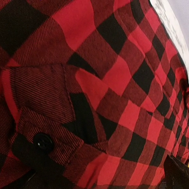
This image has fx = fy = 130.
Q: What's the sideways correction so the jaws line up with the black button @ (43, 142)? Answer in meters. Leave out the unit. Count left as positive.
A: +0.041
